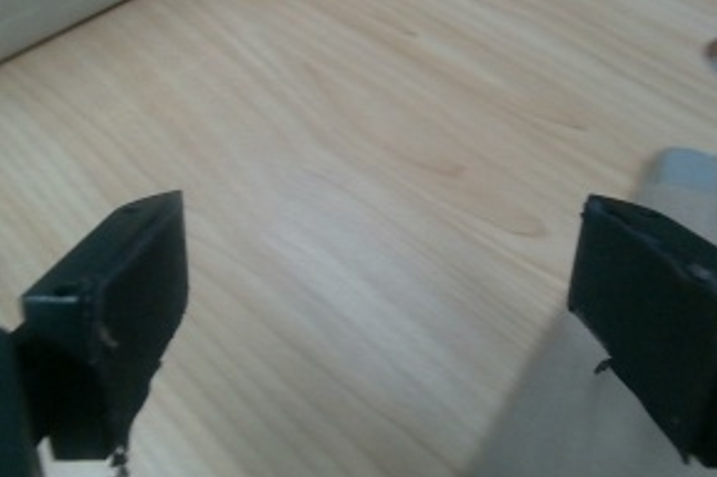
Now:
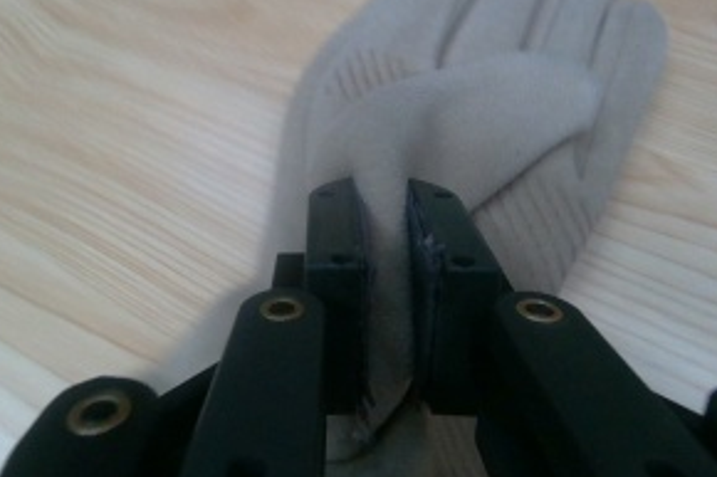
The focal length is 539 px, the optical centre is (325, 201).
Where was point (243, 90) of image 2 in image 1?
[455, 234]
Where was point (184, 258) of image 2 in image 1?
[409, 350]
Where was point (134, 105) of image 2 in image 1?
[375, 224]
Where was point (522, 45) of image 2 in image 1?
hidden
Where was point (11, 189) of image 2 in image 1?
[283, 264]
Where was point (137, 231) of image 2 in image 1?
[375, 321]
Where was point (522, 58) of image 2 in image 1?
hidden
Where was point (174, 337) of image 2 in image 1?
[400, 406]
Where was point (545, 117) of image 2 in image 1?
hidden
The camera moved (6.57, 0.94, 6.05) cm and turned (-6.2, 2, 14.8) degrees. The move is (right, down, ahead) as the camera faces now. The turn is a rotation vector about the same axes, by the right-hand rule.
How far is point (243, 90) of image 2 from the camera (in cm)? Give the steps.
In image 1: (455, 234)
Lens distortion: small
With the camera's turn undone = (455, 234) rotated by (6.2, -2, -14.8) degrees = (432, 144)
Shift in x = 432 - 243 = 189 px
Pixels from centre = 432 - 325 = 107 px
Depth = (focal length * move right - pixels from centre * move ahead) / shift = (539 * 6.57 - 107 * 6.05) / 189 = (3541.23 - 647.35) / 189 = 2893.88 / 189 = 15.3 cm
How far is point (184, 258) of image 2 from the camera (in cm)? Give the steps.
In image 1: (409, 350)
Lens distortion: small
With the camera's turn undone = (409, 350) rotated by (6.2, -2, -14.8) degrees = (415, 266)
Shift in x = 415 - 184 = 231 px
Pixels from centre = 415 - 325 = 90 px
Depth = (focal length * move right - pixels from centre * move ahead) / shift = (539 * 6.57 - 90 * 6.05) / 231 = (3541.23 - 544.5) / 231 = 2996.73 / 231 = 13.0 cm
